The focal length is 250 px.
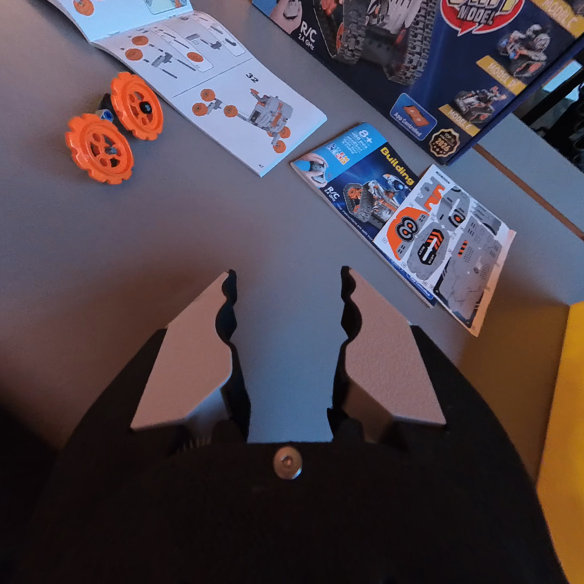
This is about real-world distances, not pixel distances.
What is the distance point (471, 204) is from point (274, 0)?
33.0 cm

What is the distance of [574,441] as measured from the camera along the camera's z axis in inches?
7.45

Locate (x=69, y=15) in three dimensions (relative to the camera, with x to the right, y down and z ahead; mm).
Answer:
(-181, -226, 200)

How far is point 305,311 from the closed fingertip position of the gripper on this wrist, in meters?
0.045

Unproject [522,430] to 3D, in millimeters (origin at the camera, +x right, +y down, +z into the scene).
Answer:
(194, 116, 206)

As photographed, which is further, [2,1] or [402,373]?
[2,1]

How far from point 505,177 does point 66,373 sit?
50.4 centimetres

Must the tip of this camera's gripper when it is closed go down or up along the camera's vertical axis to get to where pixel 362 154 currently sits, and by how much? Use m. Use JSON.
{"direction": "up", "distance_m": 0.131}

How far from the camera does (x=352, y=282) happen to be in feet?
0.389

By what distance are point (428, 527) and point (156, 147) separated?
25.5cm

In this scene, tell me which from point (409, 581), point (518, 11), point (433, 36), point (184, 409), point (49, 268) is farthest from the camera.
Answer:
point (433, 36)

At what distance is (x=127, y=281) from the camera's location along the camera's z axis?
156mm

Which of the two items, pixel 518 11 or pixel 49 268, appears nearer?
pixel 49 268

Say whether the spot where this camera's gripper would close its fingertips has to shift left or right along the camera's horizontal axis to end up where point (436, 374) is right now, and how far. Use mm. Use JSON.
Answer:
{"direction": "right", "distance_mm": 45}

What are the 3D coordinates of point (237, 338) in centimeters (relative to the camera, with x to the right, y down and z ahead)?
(-3.7, 3.1, 16.5)

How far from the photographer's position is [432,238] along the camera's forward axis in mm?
251

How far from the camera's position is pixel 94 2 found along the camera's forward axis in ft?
0.683

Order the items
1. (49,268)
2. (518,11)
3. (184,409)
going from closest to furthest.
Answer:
1. (184,409)
2. (49,268)
3. (518,11)

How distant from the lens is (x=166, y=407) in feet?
0.212

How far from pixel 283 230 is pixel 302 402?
0.435 ft

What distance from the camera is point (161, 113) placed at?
193 mm

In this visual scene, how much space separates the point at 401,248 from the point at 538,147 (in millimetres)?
393

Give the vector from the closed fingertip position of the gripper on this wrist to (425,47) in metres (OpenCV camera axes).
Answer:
(0.131, -0.224, 0.085)

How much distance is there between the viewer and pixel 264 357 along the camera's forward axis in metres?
0.166

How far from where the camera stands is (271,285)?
0.185 m

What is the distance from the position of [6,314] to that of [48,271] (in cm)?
2.9

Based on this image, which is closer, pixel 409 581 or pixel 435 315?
pixel 409 581
